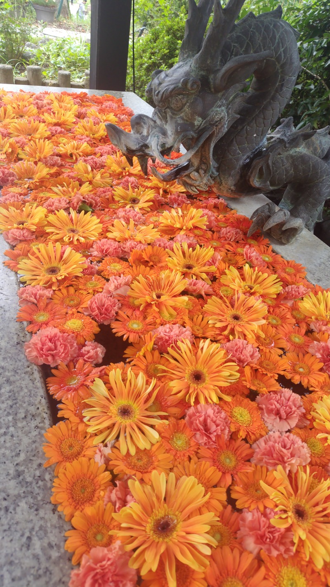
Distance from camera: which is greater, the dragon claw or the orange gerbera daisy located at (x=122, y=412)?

the dragon claw

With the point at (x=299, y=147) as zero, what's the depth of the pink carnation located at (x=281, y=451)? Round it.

about -38 centimetres

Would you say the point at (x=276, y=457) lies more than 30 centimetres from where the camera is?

yes

